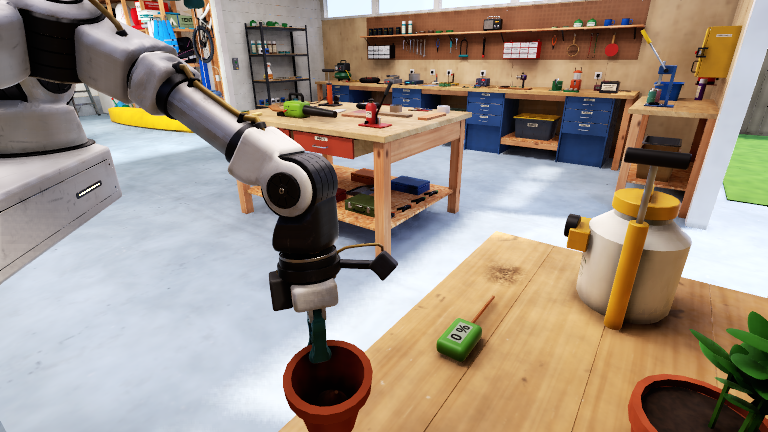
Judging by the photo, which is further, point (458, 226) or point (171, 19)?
point (171, 19)

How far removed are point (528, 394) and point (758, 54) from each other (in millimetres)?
3424

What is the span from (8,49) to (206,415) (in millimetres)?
1573

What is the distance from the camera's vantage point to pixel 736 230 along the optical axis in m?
3.129

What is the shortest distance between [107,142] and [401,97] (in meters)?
4.979

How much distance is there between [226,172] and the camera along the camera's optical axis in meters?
4.811

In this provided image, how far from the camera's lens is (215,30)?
5.908 m

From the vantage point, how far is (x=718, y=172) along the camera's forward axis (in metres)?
2.977

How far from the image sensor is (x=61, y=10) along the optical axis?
386 millimetres

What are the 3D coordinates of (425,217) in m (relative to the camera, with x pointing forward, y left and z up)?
(3.434, -0.365, -0.013)

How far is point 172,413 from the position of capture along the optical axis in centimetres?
157.4

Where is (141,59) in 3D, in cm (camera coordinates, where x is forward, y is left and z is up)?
(40.5, 25.2, 16.2)

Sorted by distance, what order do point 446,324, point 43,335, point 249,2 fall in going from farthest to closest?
point 249,2, point 43,335, point 446,324

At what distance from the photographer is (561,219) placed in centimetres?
336.6

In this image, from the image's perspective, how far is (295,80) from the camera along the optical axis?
6.700 m

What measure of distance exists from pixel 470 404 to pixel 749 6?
4.170 m

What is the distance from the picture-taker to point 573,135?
194.13 inches

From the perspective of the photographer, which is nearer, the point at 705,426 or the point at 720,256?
the point at 705,426

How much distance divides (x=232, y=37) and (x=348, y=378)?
6.726 meters

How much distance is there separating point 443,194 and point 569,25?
3.449 m

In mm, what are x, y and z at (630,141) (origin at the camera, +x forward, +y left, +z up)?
(3415, -2157, 652)

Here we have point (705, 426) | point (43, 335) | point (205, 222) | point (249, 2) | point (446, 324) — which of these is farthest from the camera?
point (249, 2)

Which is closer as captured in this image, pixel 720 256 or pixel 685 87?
pixel 720 256
